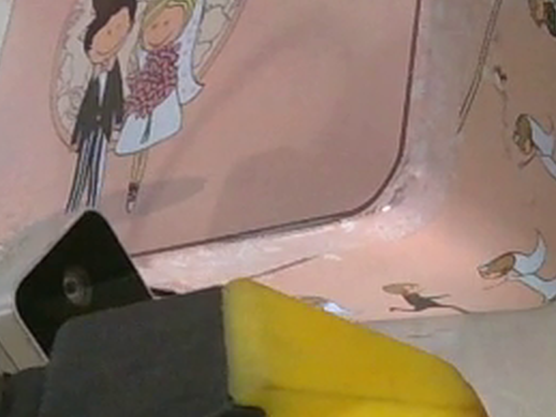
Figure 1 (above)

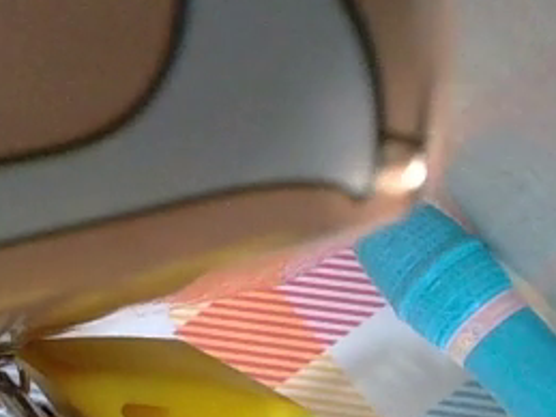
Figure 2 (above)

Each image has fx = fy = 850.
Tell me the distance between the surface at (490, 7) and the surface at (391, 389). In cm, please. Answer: 50.9
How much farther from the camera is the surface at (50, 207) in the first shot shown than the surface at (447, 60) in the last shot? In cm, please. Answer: 5.6
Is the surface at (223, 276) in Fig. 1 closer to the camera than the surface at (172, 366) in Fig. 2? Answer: No
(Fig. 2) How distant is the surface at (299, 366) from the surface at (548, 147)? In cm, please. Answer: 47.5
